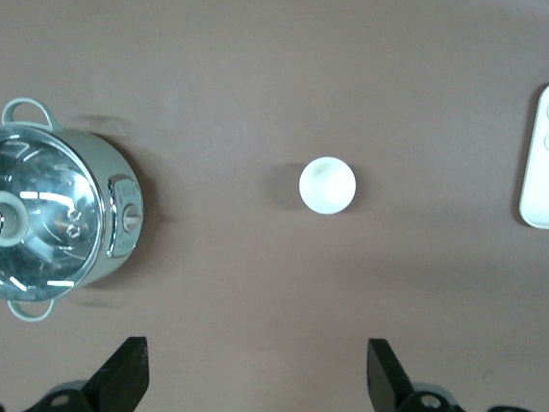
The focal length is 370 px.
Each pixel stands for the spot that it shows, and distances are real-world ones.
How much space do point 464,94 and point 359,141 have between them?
173mm

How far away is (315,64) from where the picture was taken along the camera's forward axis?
579 millimetres

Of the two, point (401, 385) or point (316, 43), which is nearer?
point (401, 385)

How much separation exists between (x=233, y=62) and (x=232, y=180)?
185 millimetres

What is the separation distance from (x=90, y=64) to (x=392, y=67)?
0.479m

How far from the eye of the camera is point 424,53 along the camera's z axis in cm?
56.4

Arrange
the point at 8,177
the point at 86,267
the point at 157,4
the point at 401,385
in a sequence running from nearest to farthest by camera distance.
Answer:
the point at 401,385 → the point at 86,267 → the point at 8,177 → the point at 157,4

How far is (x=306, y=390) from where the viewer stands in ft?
2.069

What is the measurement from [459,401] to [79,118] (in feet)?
2.594

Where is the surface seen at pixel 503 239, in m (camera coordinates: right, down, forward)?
(0.363, 0.053, 0.579)

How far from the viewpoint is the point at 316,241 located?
1.986ft

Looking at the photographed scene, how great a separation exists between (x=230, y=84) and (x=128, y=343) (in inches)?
20.04

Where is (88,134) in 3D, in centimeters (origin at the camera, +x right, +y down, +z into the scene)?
(-28.5, -11.0, 57.8)

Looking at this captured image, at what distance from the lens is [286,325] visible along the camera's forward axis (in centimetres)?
62.3

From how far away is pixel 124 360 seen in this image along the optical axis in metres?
0.129

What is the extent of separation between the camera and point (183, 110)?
1.981 ft

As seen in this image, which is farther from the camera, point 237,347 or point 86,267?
point 237,347

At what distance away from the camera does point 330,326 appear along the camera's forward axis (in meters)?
0.617

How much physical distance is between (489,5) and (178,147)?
51.9 cm

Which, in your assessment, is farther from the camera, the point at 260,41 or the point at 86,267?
the point at 260,41

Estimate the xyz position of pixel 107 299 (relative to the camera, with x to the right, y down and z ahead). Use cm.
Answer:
(-29.2, 16.4, 64.7)

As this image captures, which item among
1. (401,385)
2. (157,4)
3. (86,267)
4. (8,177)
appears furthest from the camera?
(157,4)

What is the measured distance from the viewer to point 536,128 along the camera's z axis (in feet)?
1.823
